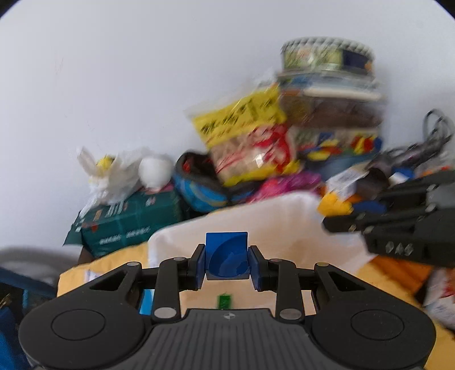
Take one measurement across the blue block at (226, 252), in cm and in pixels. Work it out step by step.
Actual span ≈ 3.3 cm
Edges: (226, 232), (227, 280)
Span in pixels = √((227 − 226)² + (280 − 232)²) = 48 px
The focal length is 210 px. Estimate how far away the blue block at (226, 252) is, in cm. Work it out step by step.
Distance from the camera = focal length × actual span / span in pixels = 210 × 3.3 / 48 = 14.4 cm
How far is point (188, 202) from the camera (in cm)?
53.5
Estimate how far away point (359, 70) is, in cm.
34.5
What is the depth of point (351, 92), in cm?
36.7
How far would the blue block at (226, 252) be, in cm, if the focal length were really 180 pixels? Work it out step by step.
Distance from the camera = focal length × actual span / span in pixels = 180 × 3.3 / 48 = 12.4 cm
